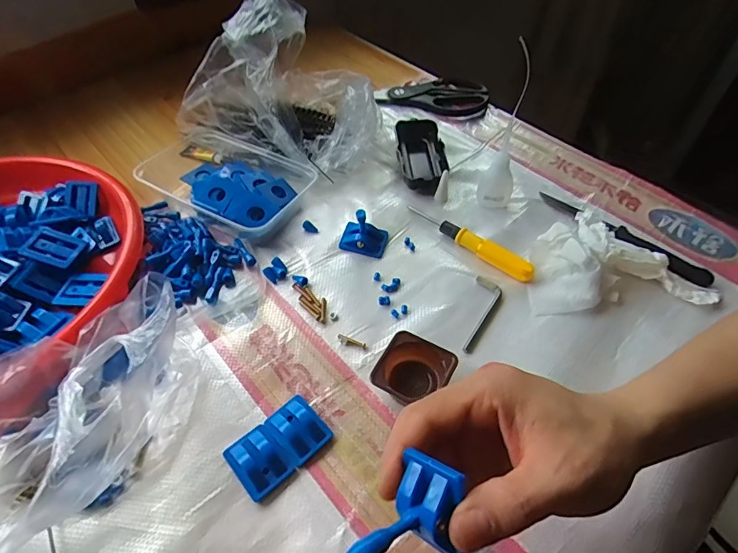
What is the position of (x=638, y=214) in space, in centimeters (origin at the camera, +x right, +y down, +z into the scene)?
(30.0, -6.9, 49.8)

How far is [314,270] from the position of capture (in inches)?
17.18

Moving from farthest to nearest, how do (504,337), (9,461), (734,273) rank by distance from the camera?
1. (734,273)
2. (504,337)
3. (9,461)

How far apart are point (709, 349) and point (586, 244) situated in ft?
0.54

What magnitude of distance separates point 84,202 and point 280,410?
328mm

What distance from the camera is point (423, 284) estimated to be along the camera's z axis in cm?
42.7

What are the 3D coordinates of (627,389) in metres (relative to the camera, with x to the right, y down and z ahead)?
(0.149, 0.065, 0.257)

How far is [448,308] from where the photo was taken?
1.338 ft

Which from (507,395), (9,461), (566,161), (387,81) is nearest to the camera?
(507,395)

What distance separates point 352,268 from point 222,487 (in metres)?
0.22

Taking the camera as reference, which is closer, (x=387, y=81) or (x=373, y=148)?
(x=373, y=148)

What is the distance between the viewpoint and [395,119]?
607mm

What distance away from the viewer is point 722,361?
0.885ft

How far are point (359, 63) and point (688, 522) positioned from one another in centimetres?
69.7

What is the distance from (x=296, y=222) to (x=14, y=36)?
1.674ft

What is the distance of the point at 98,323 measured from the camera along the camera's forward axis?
0.35 metres

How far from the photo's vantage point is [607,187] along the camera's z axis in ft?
1.73

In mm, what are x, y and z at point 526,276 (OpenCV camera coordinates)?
(148, 0, 420)

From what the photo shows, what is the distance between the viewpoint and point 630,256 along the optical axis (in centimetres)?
41.3

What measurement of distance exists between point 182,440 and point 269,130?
13.30 inches

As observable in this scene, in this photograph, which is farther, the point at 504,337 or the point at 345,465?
the point at 504,337

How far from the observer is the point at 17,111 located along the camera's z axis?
64.5 centimetres

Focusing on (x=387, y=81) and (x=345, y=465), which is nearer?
(x=345, y=465)
